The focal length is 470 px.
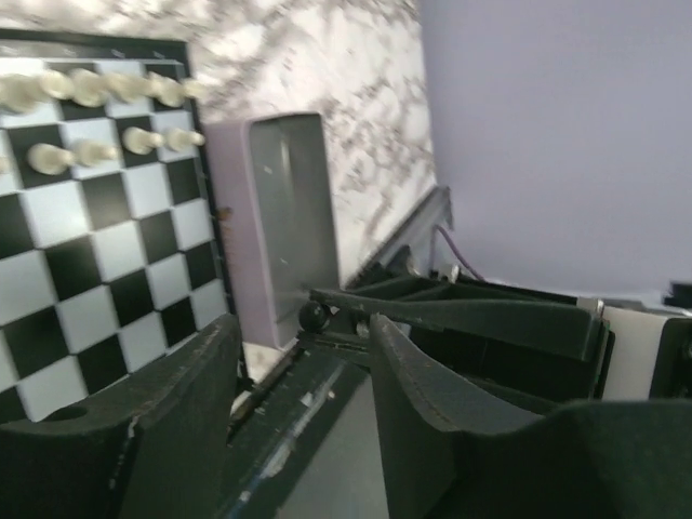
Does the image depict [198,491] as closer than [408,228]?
Yes

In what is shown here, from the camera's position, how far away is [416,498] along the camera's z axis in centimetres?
7.7

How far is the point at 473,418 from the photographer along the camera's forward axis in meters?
0.07

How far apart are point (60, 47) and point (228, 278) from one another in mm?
194

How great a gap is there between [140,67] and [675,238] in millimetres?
814

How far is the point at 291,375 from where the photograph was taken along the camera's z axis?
1.612 ft

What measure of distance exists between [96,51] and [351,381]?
46.8cm

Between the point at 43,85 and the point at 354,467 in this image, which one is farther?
the point at 354,467

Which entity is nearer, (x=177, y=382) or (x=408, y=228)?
(x=177, y=382)

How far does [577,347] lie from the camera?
0.19 metres

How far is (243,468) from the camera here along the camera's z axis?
42.9cm

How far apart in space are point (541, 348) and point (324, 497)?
18.09 inches

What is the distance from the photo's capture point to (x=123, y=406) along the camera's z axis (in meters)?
0.07

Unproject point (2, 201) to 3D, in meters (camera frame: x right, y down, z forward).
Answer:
(-0.173, -0.029, 0.227)

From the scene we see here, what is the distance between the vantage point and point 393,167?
2.261 ft

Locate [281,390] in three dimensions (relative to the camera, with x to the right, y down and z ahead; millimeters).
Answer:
(-66, 135, 476)

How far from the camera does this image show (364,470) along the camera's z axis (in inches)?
26.02
